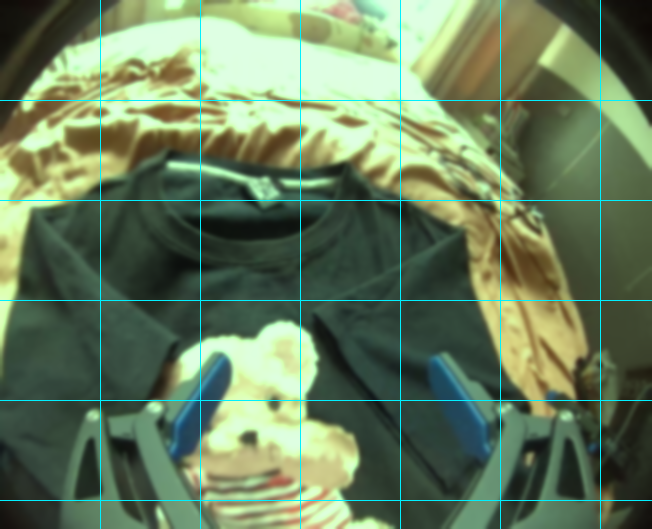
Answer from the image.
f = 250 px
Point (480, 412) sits 66 millimeters from the camera.
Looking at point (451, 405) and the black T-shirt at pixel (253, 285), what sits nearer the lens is point (451, 405).
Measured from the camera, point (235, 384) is 146 millimeters away.
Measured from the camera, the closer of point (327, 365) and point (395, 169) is point (327, 365).
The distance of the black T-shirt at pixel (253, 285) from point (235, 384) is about 74 millimeters.
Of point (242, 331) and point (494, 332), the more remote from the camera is point (494, 332).
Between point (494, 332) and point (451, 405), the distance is 215 millimeters.
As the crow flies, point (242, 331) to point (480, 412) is 148 millimeters.
